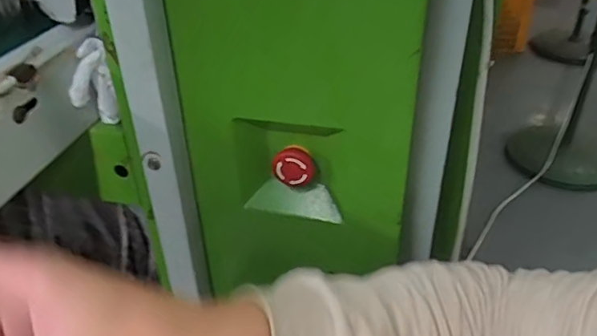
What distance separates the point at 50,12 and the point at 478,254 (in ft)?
5.878

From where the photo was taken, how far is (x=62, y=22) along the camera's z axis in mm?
473

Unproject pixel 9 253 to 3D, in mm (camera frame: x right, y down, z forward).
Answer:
(-131, 38, 236)

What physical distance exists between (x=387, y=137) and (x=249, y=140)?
20.2 cm

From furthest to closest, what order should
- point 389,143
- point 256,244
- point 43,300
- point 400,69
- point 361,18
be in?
point 389,143
point 256,244
point 400,69
point 361,18
point 43,300

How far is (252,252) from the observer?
0.563 m

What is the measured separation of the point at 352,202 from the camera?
480mm

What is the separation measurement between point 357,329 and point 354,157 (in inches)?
7.64

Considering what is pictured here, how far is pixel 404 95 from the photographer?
52.5 cm

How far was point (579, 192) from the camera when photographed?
1.983m

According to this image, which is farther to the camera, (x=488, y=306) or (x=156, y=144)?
(x=156, y=144)

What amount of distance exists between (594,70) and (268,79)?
2420 mm

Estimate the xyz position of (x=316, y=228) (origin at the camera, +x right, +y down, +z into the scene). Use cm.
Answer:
(1.7, 5.7, 49.8)

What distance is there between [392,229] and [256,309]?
227 millimetres

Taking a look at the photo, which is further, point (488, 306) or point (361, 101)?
point (361, 101)

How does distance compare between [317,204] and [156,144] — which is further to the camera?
[317,204]

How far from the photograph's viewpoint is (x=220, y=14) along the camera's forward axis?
0.494m

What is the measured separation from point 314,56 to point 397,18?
11.3cm

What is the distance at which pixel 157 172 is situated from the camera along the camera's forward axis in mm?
458

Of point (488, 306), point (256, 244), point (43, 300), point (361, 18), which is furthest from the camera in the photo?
point (256, 244)

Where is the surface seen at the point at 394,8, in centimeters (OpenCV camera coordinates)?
(7.2, -11.9, 39.2)

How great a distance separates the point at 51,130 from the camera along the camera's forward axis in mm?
440

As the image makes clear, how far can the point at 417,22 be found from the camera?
404 millimetres
